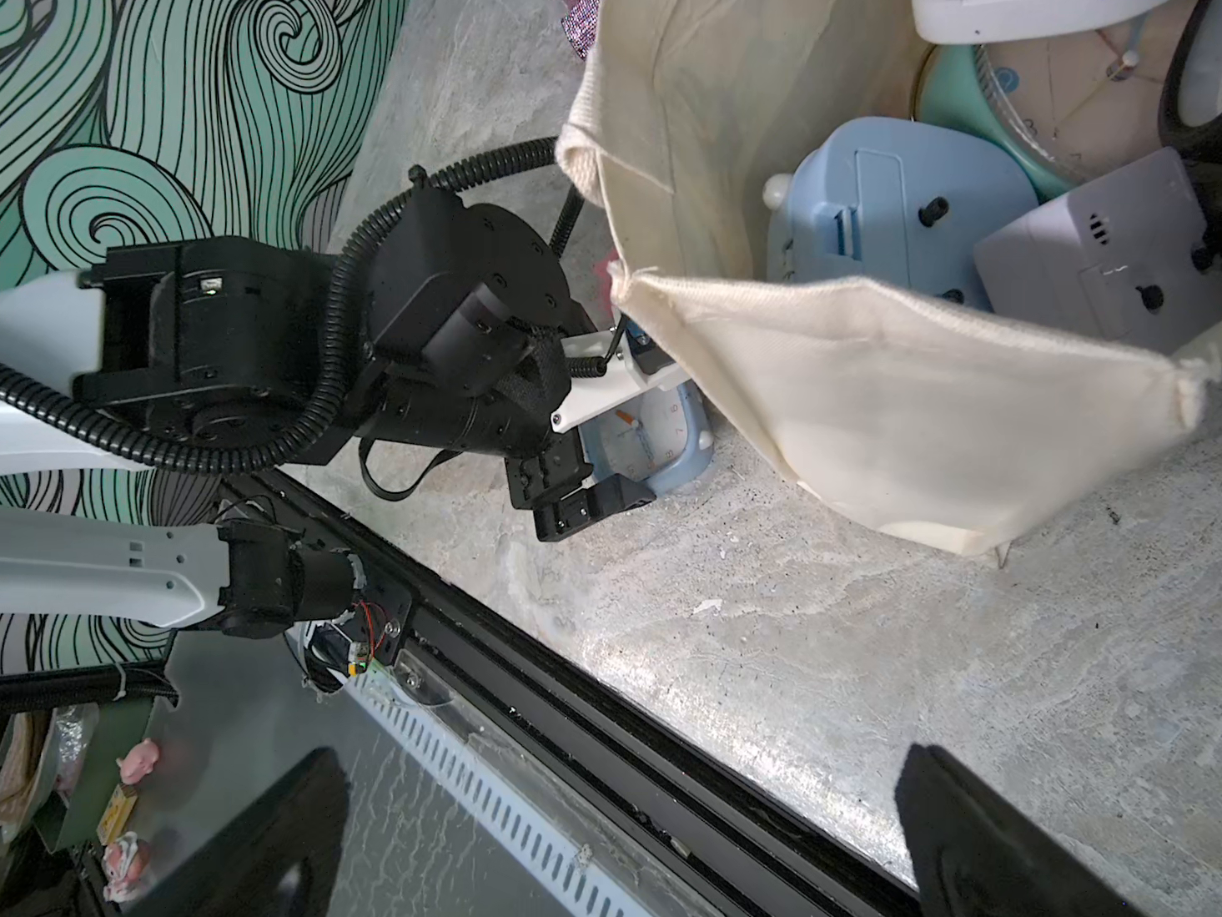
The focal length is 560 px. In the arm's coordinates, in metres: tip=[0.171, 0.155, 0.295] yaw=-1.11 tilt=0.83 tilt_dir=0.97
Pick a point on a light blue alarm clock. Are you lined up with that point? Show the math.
Light blue alarm clock: at (884, 209)
Where the gripper would land if it went straight down: (843, 654)
Offset right in the picture ≈ 0.050 m
Offset up in the picture ≈ 0.143 m
Picture right, in the arm's axes = (cos(yaw), sin(yaw)) = (cos(-1.11), sin(-1.11)) = (0.445, -0.896)
Picture up, in the arm's axes = (-sin(yaw), cos(yaw)) = (0.896, 0.445)
Move = offset right × picture right + offset up × picture up = 0.050 × (0.445, -0.896) + 0.143 × (0.896, 0.445) = (0.150, 0.019) m
Target = tip + move = (0.171, 0.155) + (0.150, 0.019) = (0.321, 0.174) m
Length of the move = √(0.150² + 0.019²) = 0.151 m
Lined up (within 0.02 m)? 0.151 ≥ 0.02, so no
